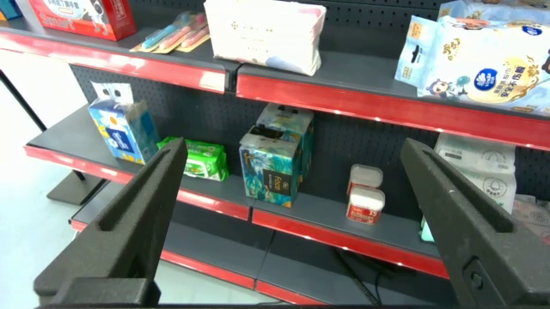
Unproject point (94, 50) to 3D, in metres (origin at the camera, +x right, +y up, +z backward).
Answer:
(-0.365, 0.217, -0.568)

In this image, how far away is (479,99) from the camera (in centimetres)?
40.5

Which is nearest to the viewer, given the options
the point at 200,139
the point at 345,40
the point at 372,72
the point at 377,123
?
the point at 372,72

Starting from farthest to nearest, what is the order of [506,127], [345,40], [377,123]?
[377,123] → [345,40] → [506,127]

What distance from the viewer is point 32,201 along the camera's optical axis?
124.2 cm

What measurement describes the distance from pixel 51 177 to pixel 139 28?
1.092m

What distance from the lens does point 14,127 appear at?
62.12 inches

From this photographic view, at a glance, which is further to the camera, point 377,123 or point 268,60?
point 377,123

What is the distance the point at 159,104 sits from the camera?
89.4cm

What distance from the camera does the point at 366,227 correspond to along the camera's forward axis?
708 millimetres

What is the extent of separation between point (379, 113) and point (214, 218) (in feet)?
2.635

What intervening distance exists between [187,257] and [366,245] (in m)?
0.606

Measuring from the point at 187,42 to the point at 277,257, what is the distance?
0.736 metres

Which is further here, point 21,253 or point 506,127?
point 21,253

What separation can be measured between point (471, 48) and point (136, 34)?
0.622m

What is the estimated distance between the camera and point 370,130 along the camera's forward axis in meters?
0.743

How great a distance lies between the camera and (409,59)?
1.473 feet

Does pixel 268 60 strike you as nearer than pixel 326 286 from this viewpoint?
Yes

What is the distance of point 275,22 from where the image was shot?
441mm

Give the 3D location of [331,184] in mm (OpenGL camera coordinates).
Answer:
(157, -76, -804)

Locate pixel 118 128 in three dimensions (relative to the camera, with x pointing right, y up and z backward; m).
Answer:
(-0.423, 0.080, -0.761)

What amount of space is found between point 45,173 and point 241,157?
4.043 feet

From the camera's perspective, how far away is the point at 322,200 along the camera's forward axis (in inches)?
30.19
